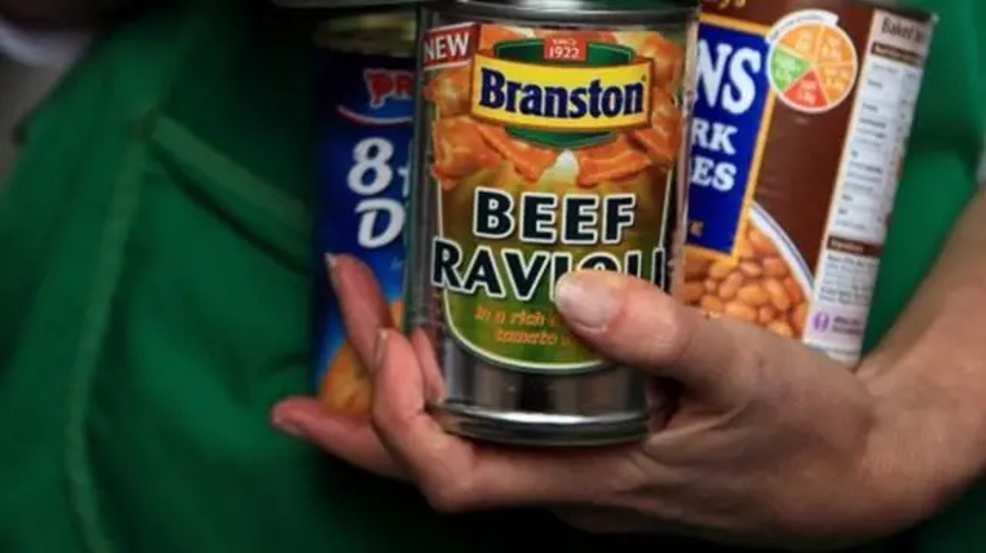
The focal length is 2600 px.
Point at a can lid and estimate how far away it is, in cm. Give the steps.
Pixel: (370, 33)
Edge pixels: (316, 34), (415, 31)
Size in the image = √((415 − 316)² + (34 − 31)²) = 99 px
Actual size ≈ 2.8 cm
Depth = focal length × actual size / size in the image = 2600 × 2.8 / 99 = 73.5 cm
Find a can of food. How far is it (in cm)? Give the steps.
Pixel: (359, 176)
Edge pixels: (344, 410), (372, 13)
Size in the image = √((372 − 344)² + (410 − 13)²) = 398 px
Actual size ≈ 11.2 cm
Depth = focal length × actual size / size in the image = 2600 × 11.2 / 398 = 73.2 cm
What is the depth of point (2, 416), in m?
0.821
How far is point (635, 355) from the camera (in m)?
0.660
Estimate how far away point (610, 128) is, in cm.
65.6
